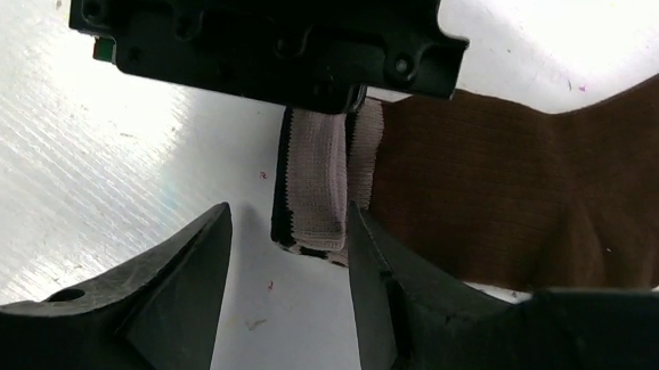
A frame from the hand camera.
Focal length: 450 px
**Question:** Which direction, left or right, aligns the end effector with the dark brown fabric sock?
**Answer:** right

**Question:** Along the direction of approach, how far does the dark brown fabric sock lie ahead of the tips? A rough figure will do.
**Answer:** 0.03 m

